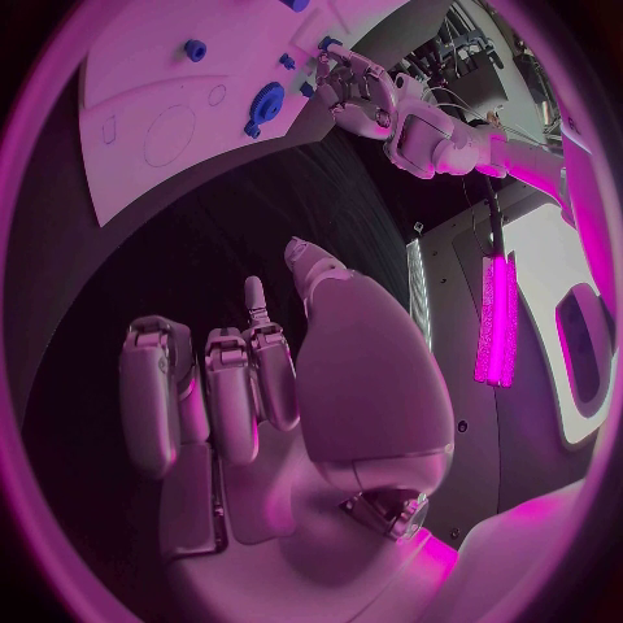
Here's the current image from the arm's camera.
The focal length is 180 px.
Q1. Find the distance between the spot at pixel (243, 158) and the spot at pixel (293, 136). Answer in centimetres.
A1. 20.6 centimetres

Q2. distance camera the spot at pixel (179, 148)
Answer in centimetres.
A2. 13.8 centimetres

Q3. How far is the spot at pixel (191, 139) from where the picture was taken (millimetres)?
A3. 143 millimetres

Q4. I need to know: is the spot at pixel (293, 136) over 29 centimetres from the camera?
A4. yes

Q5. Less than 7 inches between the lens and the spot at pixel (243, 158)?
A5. no

